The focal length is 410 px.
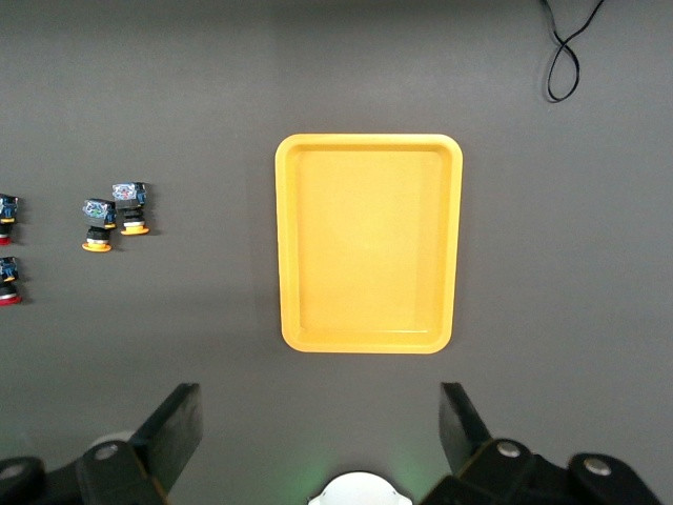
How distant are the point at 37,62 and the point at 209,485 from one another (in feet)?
2.49

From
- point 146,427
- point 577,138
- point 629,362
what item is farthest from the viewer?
point 629,362

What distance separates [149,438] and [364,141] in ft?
1.69

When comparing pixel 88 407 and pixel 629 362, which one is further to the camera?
pixel 88 407

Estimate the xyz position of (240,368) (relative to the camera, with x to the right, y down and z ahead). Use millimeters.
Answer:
(-169, 196, 693)

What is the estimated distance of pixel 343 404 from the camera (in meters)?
0.70

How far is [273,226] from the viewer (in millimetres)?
632

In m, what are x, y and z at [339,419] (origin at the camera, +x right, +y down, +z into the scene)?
(-0.001, 0.288, 0.707)

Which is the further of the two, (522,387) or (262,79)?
(522,387)

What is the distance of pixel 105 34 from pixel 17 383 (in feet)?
2.01

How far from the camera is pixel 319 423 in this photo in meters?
0.71

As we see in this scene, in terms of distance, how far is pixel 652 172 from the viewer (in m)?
0.59

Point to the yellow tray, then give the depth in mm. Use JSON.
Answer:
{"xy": [367, 243], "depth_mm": 630}

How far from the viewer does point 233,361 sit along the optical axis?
0.69 meters

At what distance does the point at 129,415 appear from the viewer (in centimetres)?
72.4

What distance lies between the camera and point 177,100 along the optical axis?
596 millimetres

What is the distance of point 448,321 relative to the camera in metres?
0.63

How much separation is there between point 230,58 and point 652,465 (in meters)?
0.96
